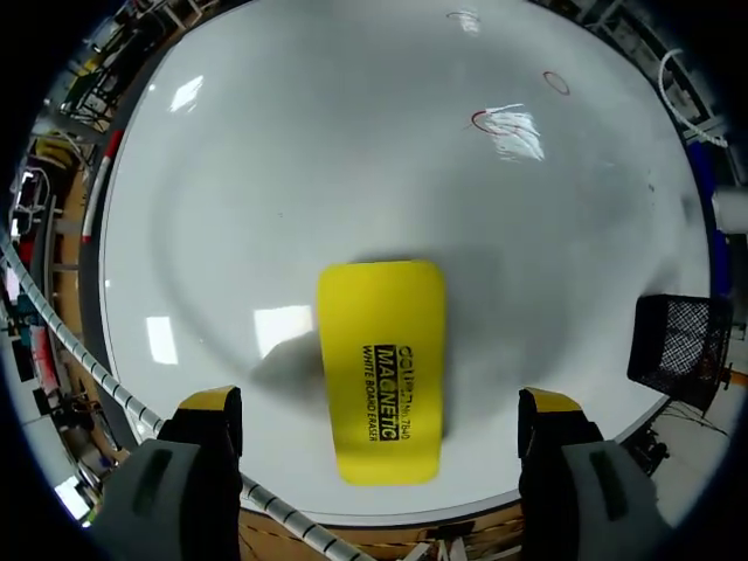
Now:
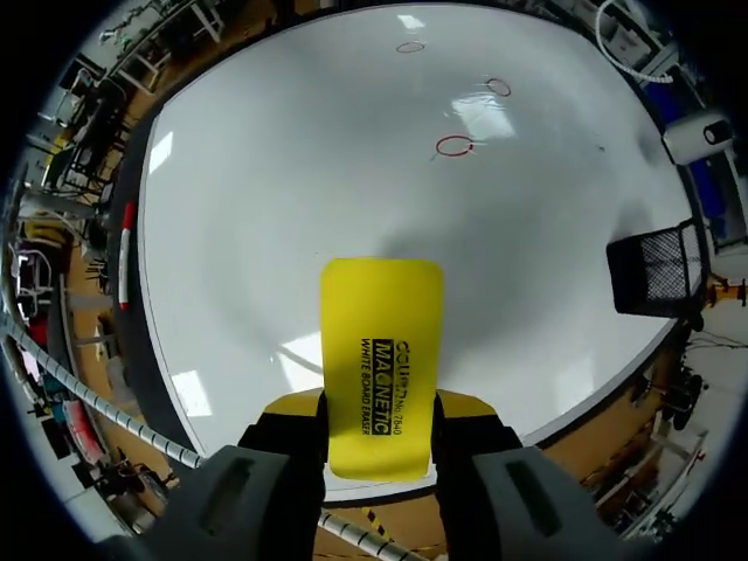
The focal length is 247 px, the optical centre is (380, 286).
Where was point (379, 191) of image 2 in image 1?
[385, 165]
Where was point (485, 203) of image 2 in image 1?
[517, 213]
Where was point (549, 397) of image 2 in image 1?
hidden
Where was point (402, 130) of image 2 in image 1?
[432, 102]
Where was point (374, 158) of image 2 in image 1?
[389, 125]
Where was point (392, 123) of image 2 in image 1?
[420, 91]
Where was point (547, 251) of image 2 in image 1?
[574, 290]
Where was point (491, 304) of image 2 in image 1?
[497, 342]
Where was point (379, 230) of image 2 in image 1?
[374, 216]
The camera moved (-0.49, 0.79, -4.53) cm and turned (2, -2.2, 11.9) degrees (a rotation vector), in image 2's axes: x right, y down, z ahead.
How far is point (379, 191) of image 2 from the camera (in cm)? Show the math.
Match in image 1: (385, 165)
Lens distortion: too large to triangulate
Depth by eye ≈ 17.5 cm
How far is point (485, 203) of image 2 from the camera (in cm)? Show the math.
Match in image 1: (517, 213)
Lens distortion: too large to triangulate
Depth by eye ≈ 17.0 cm
